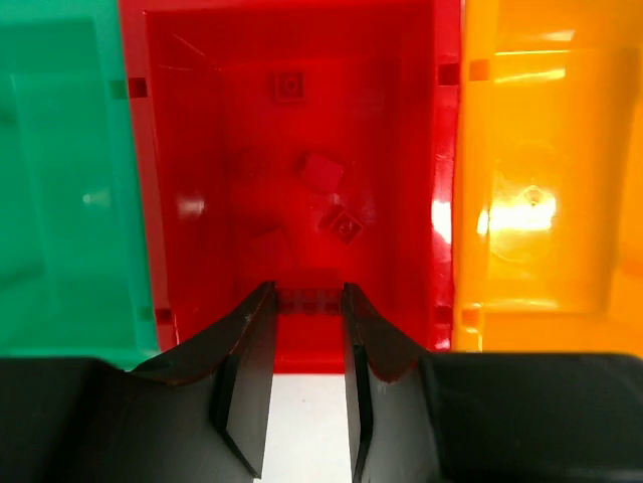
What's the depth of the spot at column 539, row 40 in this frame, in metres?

0.184 m

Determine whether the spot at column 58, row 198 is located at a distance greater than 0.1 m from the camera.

yep

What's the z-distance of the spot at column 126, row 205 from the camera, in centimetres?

15.3 cm

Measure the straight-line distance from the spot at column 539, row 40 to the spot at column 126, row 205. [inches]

7.9 in

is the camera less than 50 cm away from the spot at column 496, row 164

yep

